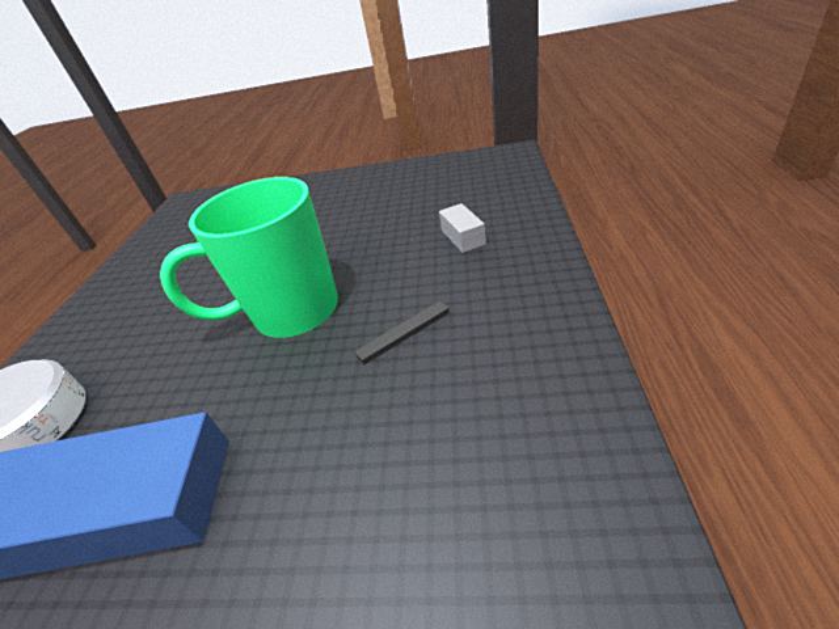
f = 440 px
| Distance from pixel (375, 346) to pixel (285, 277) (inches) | 3 |
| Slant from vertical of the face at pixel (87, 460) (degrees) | 90 |
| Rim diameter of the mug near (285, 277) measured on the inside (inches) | 3 |
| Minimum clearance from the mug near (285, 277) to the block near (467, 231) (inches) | 5 |
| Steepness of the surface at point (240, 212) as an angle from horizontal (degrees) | 87 |
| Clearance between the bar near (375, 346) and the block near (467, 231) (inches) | 3 |
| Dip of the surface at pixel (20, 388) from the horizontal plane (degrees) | 0 |
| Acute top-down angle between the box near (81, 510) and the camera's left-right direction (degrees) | 6 |
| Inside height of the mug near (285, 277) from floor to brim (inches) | 4 |
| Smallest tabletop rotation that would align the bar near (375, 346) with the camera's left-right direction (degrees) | 35 |
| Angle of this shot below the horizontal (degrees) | 41 |
